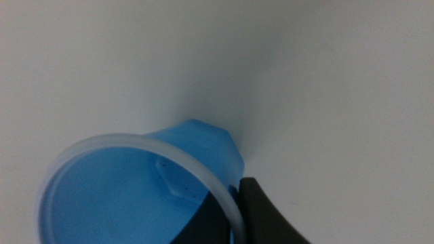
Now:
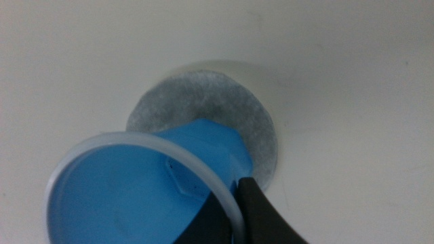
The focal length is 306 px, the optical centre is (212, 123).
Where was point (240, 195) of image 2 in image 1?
on the gripper
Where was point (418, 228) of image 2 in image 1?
out of view
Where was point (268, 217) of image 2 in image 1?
on the gripper
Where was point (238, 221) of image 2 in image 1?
on the gripper
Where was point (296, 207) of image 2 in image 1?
out of view
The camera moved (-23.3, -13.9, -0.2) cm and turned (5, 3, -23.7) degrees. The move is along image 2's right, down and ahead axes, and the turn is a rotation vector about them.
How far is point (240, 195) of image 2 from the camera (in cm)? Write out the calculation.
Same point in image 1: it moves with the camera, so can't triangulate
Estimated depth ≈ 10.3 cm
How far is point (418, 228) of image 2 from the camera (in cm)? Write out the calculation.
Same point in image 1: out of view, so can't triangulate
Estimated depth ≈ 17.0 cm
